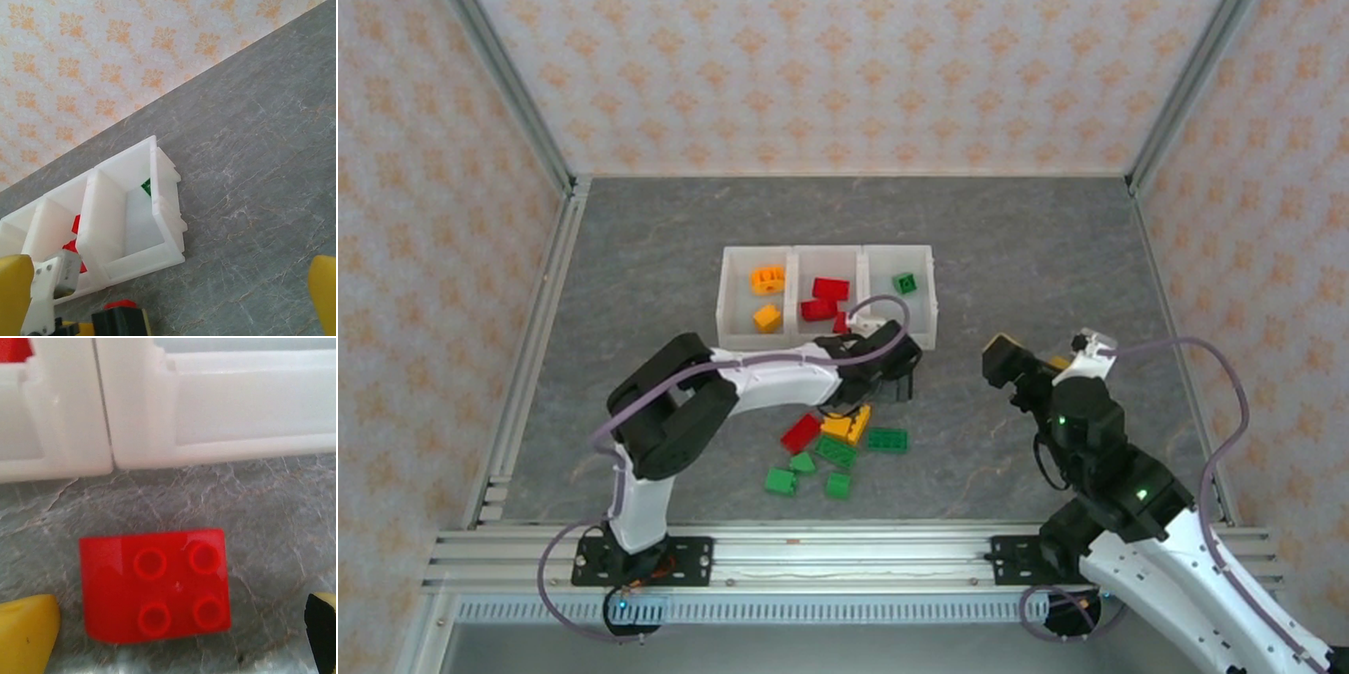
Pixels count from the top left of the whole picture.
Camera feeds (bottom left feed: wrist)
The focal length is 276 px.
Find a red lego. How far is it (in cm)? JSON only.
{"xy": [153, 583], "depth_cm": 8.2}
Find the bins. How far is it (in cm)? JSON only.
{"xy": [247, 401], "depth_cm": 6.5}
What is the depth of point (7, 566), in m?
0.095
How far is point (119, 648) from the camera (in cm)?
9.9
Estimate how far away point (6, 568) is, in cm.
9.5
